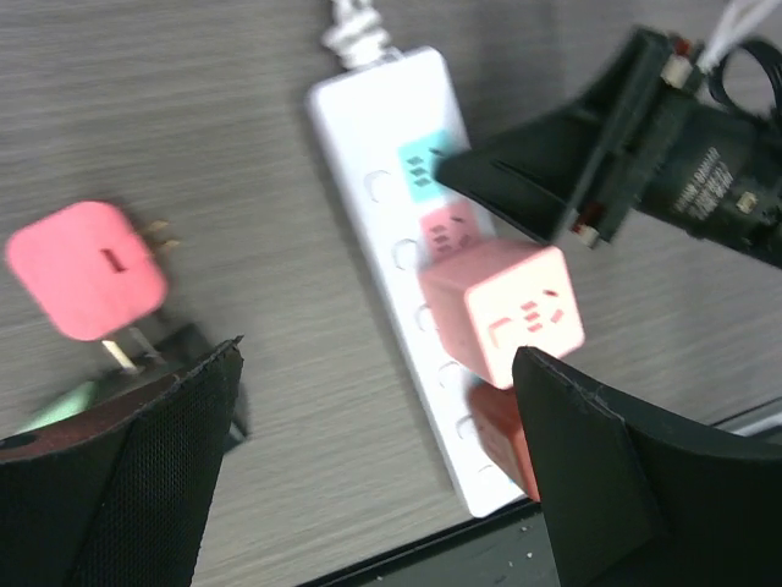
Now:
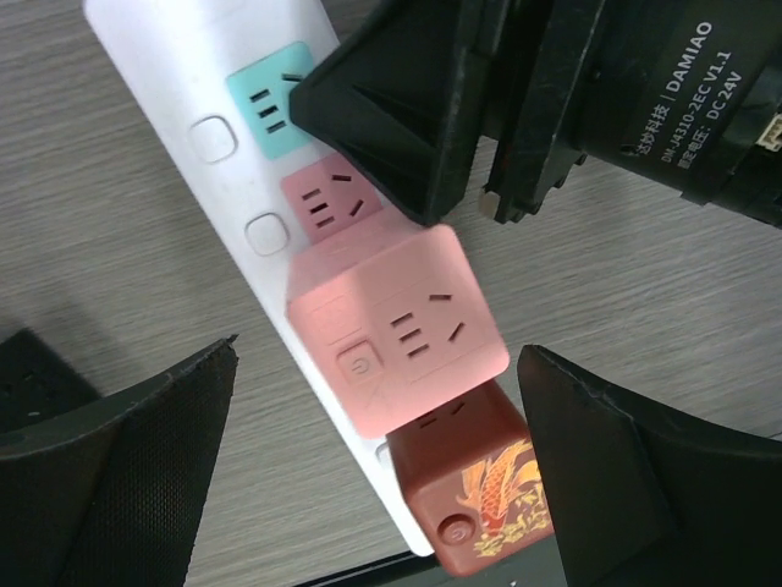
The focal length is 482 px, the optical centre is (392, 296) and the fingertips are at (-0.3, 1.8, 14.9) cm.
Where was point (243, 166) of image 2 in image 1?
[397, 206]
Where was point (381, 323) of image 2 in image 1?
[516, 308]
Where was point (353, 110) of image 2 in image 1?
[494, 176]
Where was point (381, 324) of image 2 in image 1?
[516, 308]
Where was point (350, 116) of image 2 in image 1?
[492, 179]
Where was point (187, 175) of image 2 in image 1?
[361, 208]
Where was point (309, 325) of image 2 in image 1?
[475, 307]
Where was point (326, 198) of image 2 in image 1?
[446, 232]
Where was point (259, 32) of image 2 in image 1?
[421, 121]
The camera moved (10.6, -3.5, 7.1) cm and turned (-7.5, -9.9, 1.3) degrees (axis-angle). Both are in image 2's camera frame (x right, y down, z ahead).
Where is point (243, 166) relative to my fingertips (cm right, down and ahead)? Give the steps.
Same point in image 1: (397, 206)
Lens distortion: small
Without the rotation = (397, 206) rotated by (7.5, 9.9, -1.3) degrees = (480, 135)
Disparity in x = 480 - 243 = 237 px
Pixels from centre = 480 - 392 = 88 px
Depth = (focal length · move right - pixels from centre · move ahead) / disparity = (482 · 10.6 - 88 · 7.1) / 237 = (5109.2 - 624.8) / 237 = 4484.4 / 237 = 18.9 cm
Right of the camera = (x - centre x) · depth / focal length = (243 - 392) · 18.9 / 482 = -5.8 cm
Down from the camera = (y - centre y) · depth / focal length = (166 - 296) · 18.9 / 482 = -5.1 cm
Offset = (right, down, depth) - fingertips = (-5.8, -5.1, 18.9) - (-0.3, 1.8, 14.9) = (-5.5, -6.9, 4.0) cm
Between the fingers? no
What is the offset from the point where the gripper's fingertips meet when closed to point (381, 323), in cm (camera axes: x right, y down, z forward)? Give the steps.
Same point in image 1: (516, 308)
Lens distortion: small
Without the rotation = (516, 308) rotated by (7.5, 9.9, -1.3) degrees = (611, 239)
Disparity in x = 611 - 381 = 230 px
Pixels from centre = 611 - 392 = 219 px
Depth = (focal length · move right - pixels from centre · move ahead) / disparity = (482 · 10.6 - 219 · 7.1) / 230 = (5109.2 - 1554.9) / 230 = 3554.3 / 230 = 15.5 cm
Right of the camera = (x - centre x) · depth / focal length = (381 - 392) · 15.5 / 482 = -0.4 cm
Down from the camera = (y - centre y) · depth / focal length = (323 - 296) · 15.5 / 482 = 0.9 cm
Offset = (right, down, depth) - fingertips = (-0.4, 0.9, 15.5) - (-0.3, 1.8, 14.9) = (-0.1, -0.9, 0.6) cm
Between the fingers? maybe
